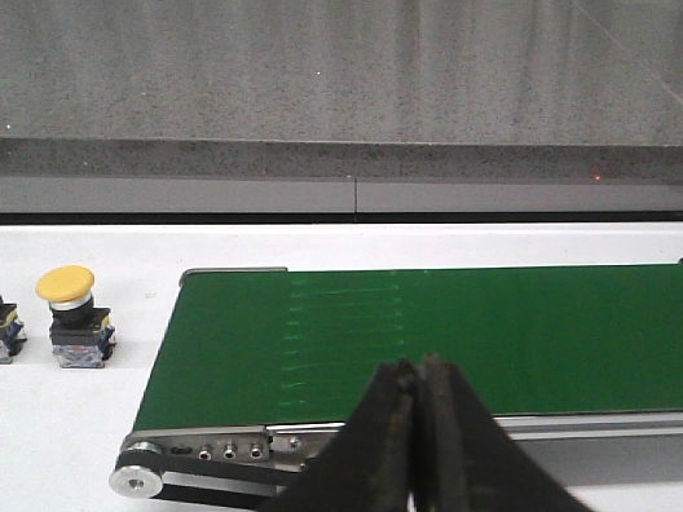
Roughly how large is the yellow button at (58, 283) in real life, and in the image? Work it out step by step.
Actual size ≈ 3.7 cm
Edge pixels: (38, 283), (92, 283)
Size in the image = 92 - 38 = 54 px
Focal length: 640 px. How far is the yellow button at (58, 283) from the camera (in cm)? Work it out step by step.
Depth = focal length · actual size / size in the image = 640 · 3.7 / 54 = 43.9 cm
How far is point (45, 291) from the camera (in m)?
0.454
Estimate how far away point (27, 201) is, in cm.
63.8
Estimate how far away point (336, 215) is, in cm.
68.3
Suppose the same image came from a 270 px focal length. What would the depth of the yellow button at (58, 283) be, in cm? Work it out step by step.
Depth = focal length · actual size / size in the image = 270 · 3.7 / 54 = 18.5 cm
